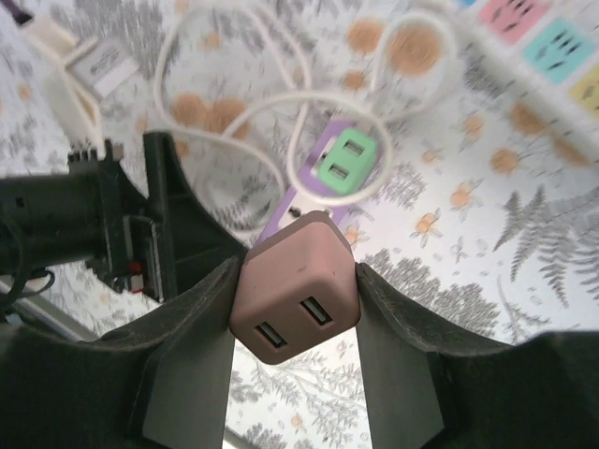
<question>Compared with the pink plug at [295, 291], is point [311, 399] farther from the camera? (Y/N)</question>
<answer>Y</answer>
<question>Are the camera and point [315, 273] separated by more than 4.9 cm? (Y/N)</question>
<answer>Y</answer>
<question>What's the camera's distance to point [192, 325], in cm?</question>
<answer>I'd say 8.3 cm.</answer>
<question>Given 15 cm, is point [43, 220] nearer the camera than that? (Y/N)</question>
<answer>N</answer>
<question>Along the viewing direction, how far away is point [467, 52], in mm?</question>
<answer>Close to 294 mm.</answer>
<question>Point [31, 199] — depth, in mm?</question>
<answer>Close to 199 mm.</answer>
